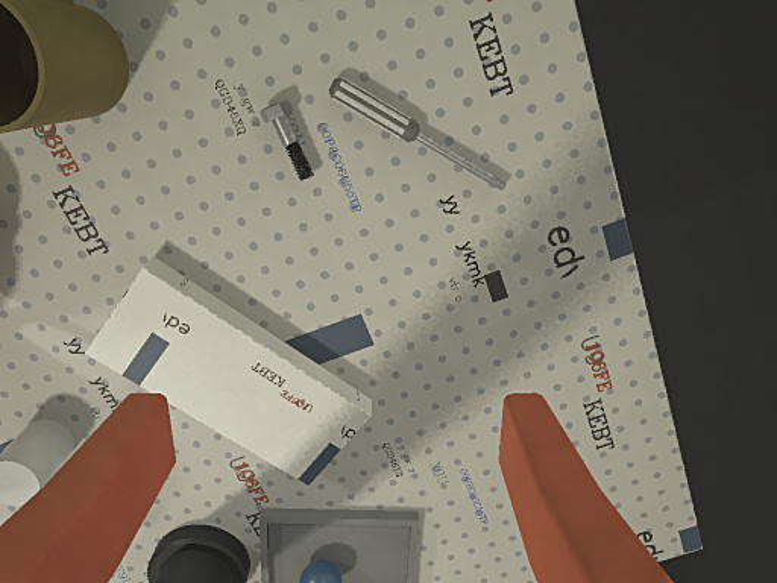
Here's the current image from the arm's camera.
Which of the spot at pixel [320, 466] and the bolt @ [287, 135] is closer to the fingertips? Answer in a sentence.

The bolt @ [287, 135] is the closer one.

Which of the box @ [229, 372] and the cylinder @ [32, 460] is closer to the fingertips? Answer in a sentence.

The box is the closer one.

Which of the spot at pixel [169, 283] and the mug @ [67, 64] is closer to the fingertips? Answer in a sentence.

The mug @ [67, 64] is the closer one.

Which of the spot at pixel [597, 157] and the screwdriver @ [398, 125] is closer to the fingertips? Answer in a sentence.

The screwdriver @ [398, 125] is the closer one.

